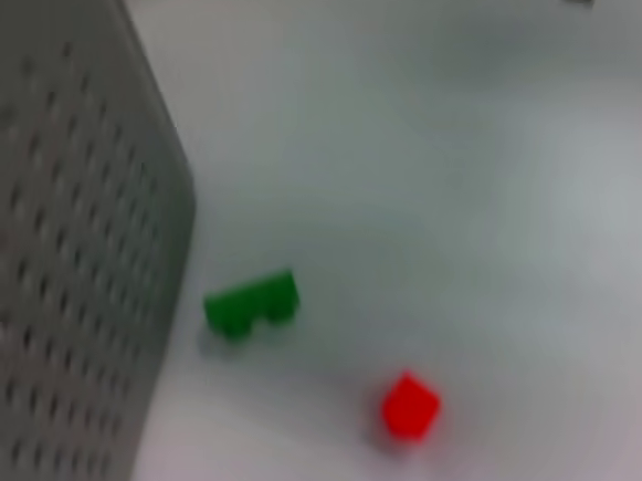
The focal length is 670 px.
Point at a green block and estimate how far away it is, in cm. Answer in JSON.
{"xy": [271, 299], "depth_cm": 22.5}
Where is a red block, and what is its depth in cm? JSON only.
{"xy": [411, 406], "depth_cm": 22.0}
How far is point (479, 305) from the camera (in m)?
0.239
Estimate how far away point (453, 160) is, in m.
0.261
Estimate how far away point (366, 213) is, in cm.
25.3
